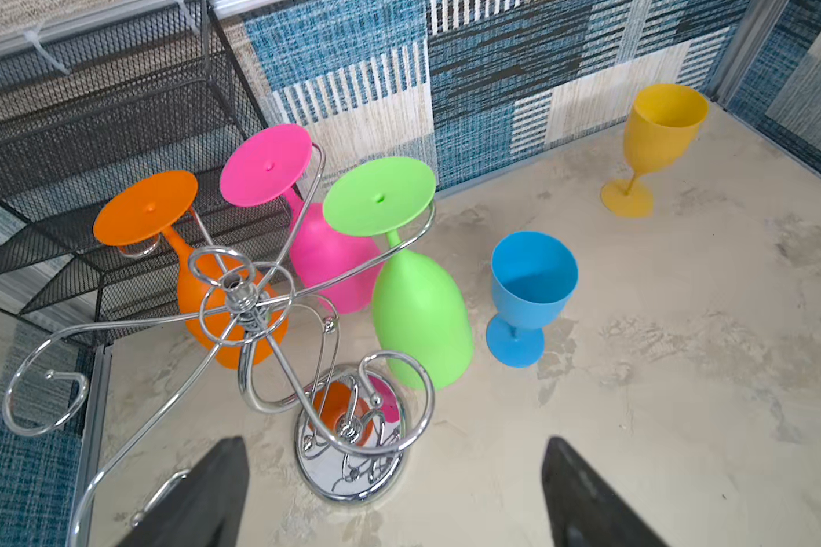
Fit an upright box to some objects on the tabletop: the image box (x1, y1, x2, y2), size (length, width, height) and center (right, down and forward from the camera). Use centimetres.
- blue plastic goblet: [486, 232, 579, 368], [8.8, 8.4, 16.8], [13.5, 3.2, 47.1] cm

